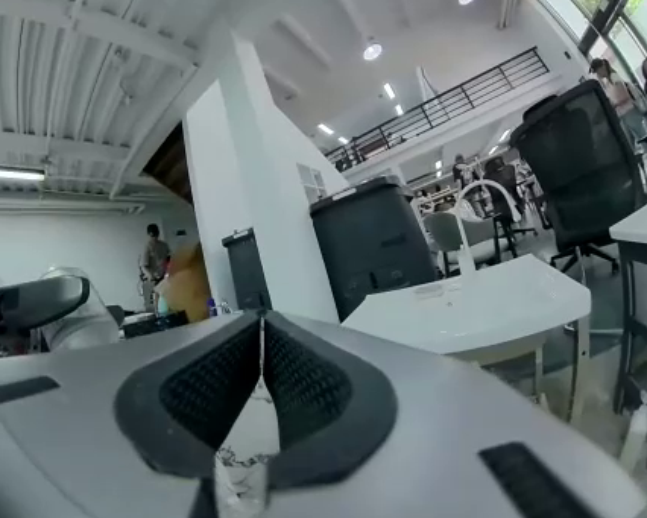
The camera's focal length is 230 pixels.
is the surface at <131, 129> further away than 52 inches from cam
Yep
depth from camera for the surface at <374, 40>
Depth: 4.319 metres.
